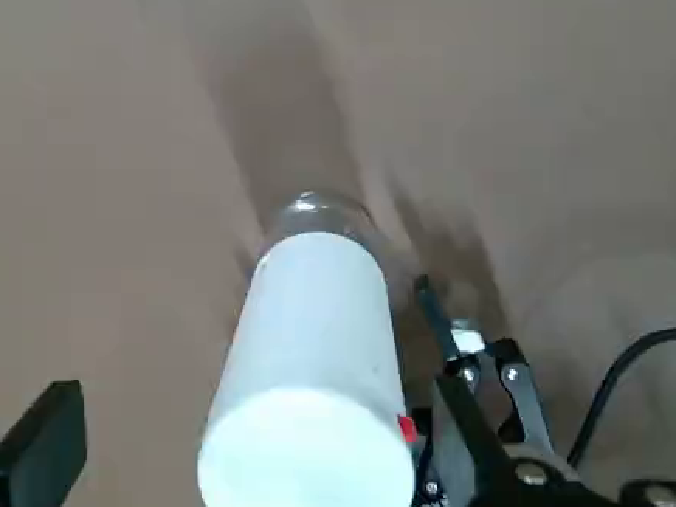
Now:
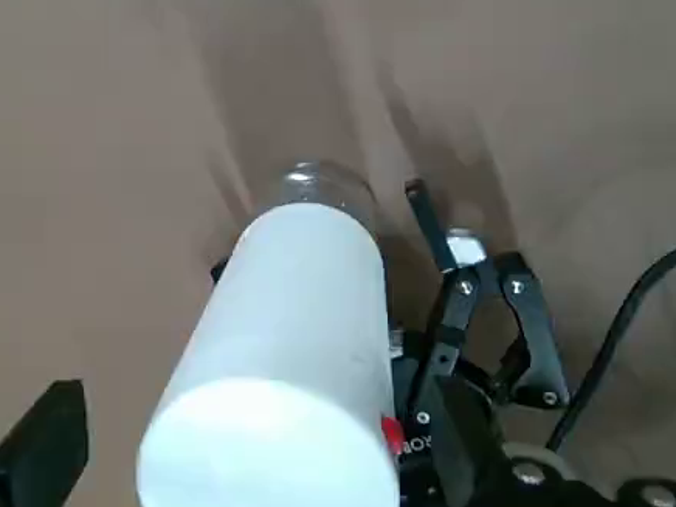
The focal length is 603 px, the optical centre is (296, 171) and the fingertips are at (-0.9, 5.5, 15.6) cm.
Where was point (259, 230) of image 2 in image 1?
[276, 256]
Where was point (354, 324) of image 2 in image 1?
[369, 340]
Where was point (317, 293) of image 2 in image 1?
[336, 314]
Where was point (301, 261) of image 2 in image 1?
[320, 285]
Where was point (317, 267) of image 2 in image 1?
[333, 291]
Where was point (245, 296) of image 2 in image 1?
[275, 316]
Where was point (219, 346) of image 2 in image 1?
[261, 362]
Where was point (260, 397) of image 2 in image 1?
[300, 402]
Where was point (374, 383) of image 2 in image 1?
[388, 389]
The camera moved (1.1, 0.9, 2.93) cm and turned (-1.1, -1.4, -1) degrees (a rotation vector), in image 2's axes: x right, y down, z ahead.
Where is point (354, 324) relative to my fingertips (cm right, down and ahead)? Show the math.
Match in image 1: (369, 340)
Lens distortion: small
Corrected for the turn = (369, 340) rotated by (1.1, 1.4, 1) degrees = (381, 329)
Shift in x = 381 - 354 = 27 px
Pixels from centre = 381 - 296 = 85 px
Depth = (focal length × move right - pixels from centre × move ahead) / shift = (603 × 1.1 - 85 × 2.93) / 27 = (663.3 - 249.05) / 27 = 414.25 / 27 = 15.3 cm
Right of the camera = (x - centre x) × depth / focal length = (354 - 296) × 15.3 / 603 = 1.5 cm
Down from the camera = (y - centre y) × depth / focal length = (324 - 171) × 15.3 / 603 = 3.9 cm
Offset = (right, down, depth) - fingertips = (1.5, 3.9, 15.3) - (-0.9, 5.5, 15.6) = (2.4, -1.6, -0.3) cm
Is that point where the fingertips would close? maybe
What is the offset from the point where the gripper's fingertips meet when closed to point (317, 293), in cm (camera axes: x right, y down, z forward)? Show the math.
Match in image 1: (336, 314)
Lens distortion: small
Corrected for the turn = (336, 314) rotated by (1.1, 1.4, 1) degrees = (348, 303)
Shift in x = 348 - 317 = 31 px
Pixels from centre = 348 - 296 = 52 px
Depth = (focal length × move right - pixels from centre × move ahead) / shift = (603 × 1.1 - 52 × 2.93) / 31 = (663.3 - 152.36) / 31 = 510.94 / 31 = 16.5 cm
Right of the camera = (x - centre x) × depth / focal length = (317 - 296) × 16.5 / 603 = 0.6 cm
Down from the camera = (y - centre y) × depth / focal length = (293 - 171) × 16.5 / 603 = 3.3 cm
Offset = (right, down, depth) - fingertips = (0.6, 3.3, 16.5) - (-0.9, 5.5, 15.6) = (1.5, -2.2, 0.9) cm
Is that point where the fingertips would close? no
